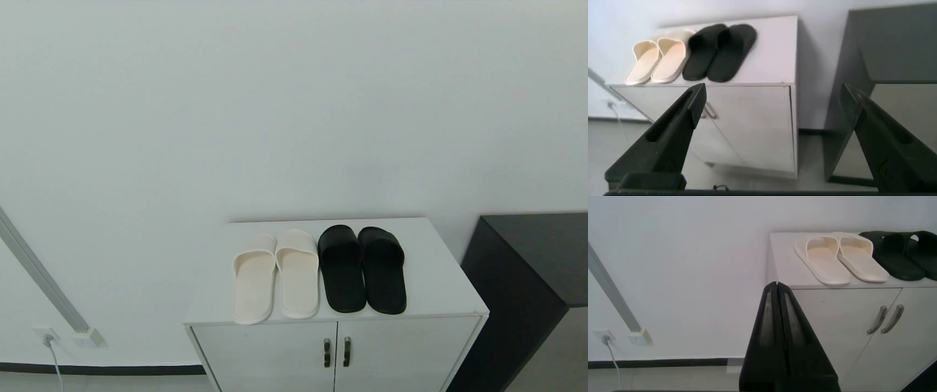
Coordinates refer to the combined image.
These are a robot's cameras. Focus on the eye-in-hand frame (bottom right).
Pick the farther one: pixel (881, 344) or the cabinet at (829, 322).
Pixel (881, 344) is the farther one.
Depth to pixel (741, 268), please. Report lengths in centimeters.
It's roughly 55.7 cm from the lens.
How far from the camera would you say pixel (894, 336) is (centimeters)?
Around 42.3 cm.
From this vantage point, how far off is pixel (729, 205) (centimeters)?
I'd estimate 45.2 cm.
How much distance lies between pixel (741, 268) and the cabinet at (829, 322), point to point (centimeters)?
Straight line: 30.7 cm.
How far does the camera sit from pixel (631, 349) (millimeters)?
I'd say 759 mm.
